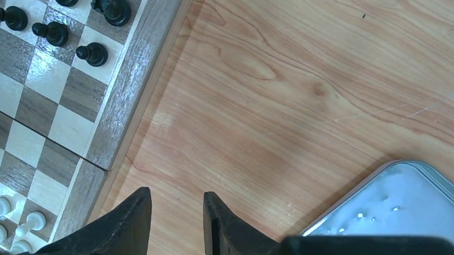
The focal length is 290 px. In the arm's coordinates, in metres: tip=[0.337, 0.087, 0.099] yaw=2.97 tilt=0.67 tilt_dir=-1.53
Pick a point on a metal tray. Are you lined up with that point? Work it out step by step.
Metal tray: pixel (405, 202)
Where the gripper would land if lowered vertically: (198, 159)
Gap right in the image ≈ 0.150 m
Gap up in the image ≈ -0.026 m
Image right, in the arm's axes = (cos(yaw), sin(yaw)) = (cos(2.97), sin(2.97)) = (-0.985, 0.171)
Image up, in the arm's axes = (-sin(yaw), cos(yaw)) = (-0.171, -0.985)
Move = gap right × image right + gap up × image up = 0.150 × (-0.985, 0.171) + (-0.026) × (-0.171, -0.985) = (-0.143, 0.051) m
New position = tip + move = (0.337, 0.087) + (-0.143, 0.051) = (0.194, 0.138) m
Distance to move = √((-0.143)² + 0.051²) = 0.152 m
Lined up (within 0.02 m)? 0.152 ≥ 0.02, so no
